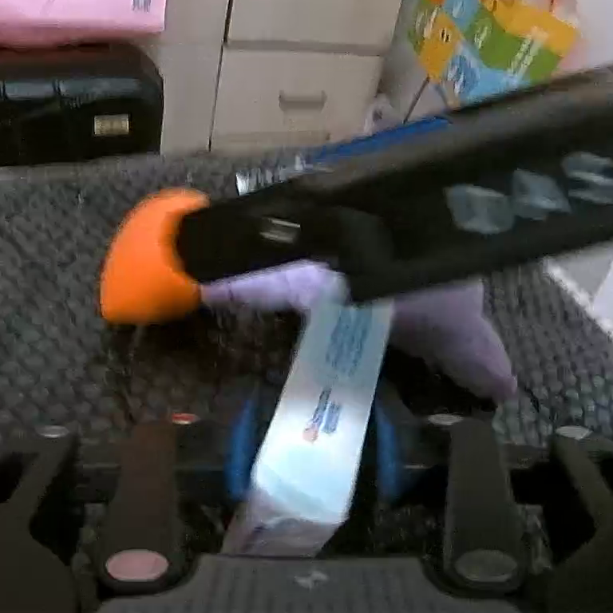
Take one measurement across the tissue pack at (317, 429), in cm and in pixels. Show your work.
Physical size ≈ 1.8 cm
Edges: (274, 413), (363, 446)
Size in the image = √((363 - 274)² + (446 - 413)²) = 95 px
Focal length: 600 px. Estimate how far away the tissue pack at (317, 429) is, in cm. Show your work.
Distance = focal length · physical size / size in the image = 600 · 1.8 / 95 = 11.4 cm
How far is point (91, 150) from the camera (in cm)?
74.3
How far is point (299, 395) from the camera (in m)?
0.117
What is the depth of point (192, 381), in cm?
18.3
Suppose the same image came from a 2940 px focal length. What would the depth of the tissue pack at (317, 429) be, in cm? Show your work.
Distance = focal length · physical size / size in the image = 2940 · 1.8 / 95 = 55.7 cm
